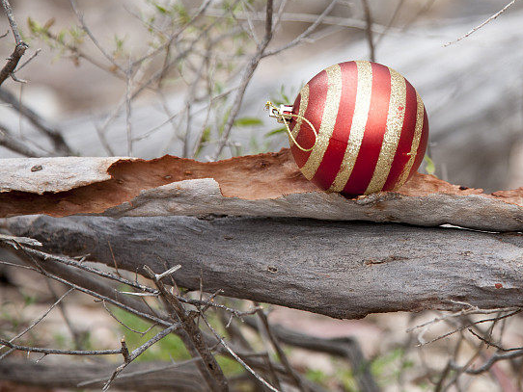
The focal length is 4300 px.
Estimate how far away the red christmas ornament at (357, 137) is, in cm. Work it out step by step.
Endpoints: (269, 114), (427, 114)
Physical size ≈ 6.5 cm
Apparent size = 427 - 269 = 158 px
Distance from the camera = focal length * physical size / apparent size = 4300 * 6.5 / 158 = 176.9 cm
